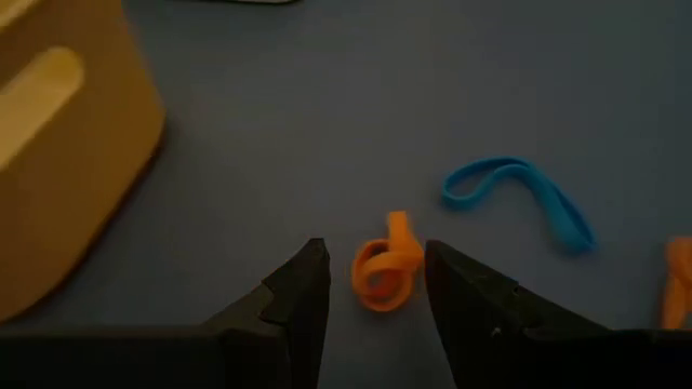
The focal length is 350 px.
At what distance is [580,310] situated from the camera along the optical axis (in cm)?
11.8

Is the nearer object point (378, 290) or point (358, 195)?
point (378, 290)

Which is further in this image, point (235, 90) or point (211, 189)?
point (235, 90)

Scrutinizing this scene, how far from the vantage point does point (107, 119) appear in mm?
127

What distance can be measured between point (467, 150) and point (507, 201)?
1.15 inches

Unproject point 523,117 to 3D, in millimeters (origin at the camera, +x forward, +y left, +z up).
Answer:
(164, -83, 38)

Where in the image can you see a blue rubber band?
(548,198)

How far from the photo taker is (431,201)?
143 mm

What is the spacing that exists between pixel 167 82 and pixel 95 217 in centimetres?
9.2

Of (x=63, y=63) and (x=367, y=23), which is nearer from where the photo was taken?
(x=63, y=63)

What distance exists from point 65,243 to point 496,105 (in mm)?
189

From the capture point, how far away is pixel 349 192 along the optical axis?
0.15m

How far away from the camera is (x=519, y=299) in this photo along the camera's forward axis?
0.225 feet

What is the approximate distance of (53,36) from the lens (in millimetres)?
99

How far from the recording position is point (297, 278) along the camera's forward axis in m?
0.08

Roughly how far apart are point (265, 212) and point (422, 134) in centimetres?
7.9

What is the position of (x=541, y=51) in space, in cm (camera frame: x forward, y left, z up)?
(18.7, -10.4, 7.9)

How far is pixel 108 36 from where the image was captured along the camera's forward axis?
0.12 metres

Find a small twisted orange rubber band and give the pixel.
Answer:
(386, 268)
